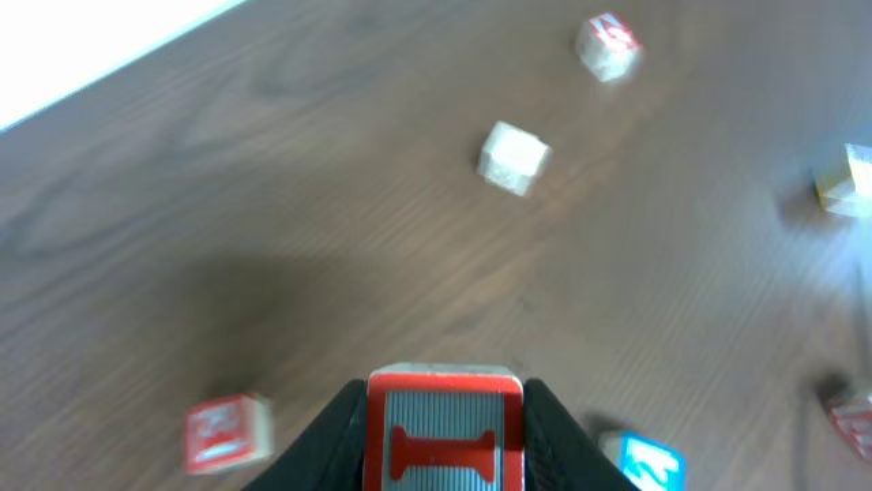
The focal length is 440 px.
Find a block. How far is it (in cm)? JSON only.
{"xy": [515, 152], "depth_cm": 30.0}
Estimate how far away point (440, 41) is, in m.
0.39
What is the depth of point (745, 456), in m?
0.25
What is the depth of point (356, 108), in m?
0.35
